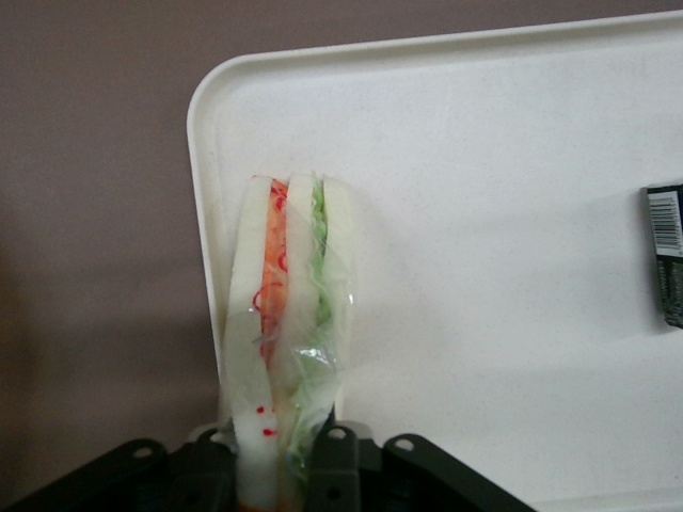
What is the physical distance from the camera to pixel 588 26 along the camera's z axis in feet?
0.677

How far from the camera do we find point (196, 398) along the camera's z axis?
0.223 m

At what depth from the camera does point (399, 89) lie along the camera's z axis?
0.692 feet

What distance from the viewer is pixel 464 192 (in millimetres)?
214

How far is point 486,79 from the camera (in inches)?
8.31

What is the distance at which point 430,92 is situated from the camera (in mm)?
211

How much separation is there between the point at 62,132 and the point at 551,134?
253 millimetres

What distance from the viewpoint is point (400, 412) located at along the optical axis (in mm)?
220

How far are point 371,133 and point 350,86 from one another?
0.086 feet

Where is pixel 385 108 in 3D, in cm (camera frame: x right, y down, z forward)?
(2.1, -7.8, 21.1)

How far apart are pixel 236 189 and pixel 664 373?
0.246 metres

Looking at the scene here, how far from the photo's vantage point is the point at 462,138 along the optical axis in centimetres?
21.2

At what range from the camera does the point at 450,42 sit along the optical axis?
0.210 metres

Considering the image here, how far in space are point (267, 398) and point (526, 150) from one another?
0.581 feet

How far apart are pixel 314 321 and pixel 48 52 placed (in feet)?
0.656

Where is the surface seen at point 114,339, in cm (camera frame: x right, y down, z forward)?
(-12.3, 4.2, 22.0)

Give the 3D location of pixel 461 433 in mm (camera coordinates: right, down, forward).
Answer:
(63, 92, 221)

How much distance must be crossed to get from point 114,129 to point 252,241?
4.29 inches
